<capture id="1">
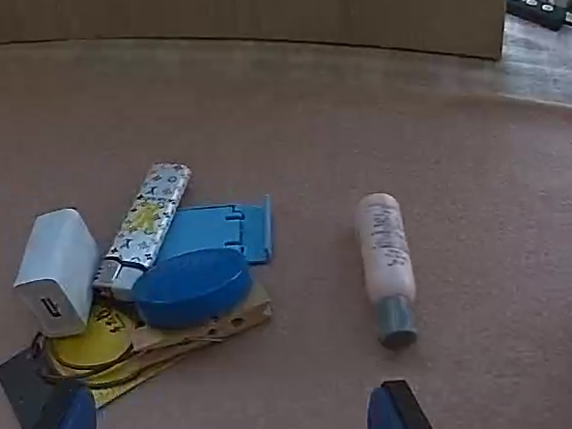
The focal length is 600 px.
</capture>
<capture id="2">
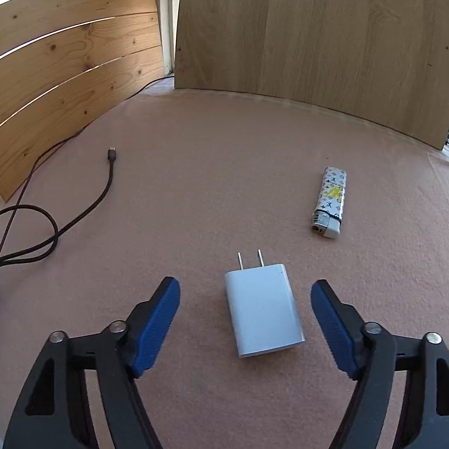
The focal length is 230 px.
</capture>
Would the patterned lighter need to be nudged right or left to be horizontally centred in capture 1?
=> right
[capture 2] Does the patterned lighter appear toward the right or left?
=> right
